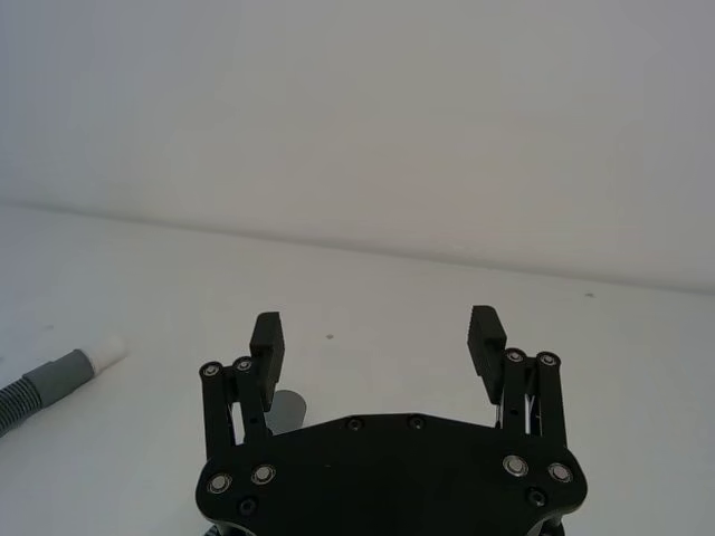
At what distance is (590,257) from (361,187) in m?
0.260

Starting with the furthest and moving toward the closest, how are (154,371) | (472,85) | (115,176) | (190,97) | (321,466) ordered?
(115,176), (190,97), (472,85), (154,371), (321,466)

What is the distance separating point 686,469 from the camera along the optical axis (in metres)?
0.290

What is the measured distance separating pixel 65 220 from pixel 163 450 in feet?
1.416

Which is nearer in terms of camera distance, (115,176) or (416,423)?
(416,423)

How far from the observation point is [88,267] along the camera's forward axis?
0.491 m

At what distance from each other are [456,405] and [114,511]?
236mm

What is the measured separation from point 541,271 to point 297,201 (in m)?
0.293

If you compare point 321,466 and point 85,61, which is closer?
point 321,466

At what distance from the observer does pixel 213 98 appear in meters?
0.489

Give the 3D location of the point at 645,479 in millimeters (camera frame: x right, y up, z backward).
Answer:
(186, -138, -283)

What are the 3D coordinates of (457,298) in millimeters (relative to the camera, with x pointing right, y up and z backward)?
(100, -32, -450)

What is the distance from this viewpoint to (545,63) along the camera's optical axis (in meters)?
0.384

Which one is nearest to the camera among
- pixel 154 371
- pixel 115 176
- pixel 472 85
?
pixel 154 371

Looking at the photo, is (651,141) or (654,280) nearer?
(651,141)

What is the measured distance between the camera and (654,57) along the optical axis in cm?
36.3

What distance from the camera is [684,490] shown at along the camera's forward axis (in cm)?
27.6

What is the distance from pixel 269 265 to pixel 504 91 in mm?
300

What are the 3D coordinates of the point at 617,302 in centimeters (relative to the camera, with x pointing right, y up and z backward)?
(26.8, -3.6, -45.3)

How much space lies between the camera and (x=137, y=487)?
274mm

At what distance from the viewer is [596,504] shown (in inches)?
10.48

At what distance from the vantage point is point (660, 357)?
0.383 metres

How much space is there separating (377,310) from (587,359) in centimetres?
19.2
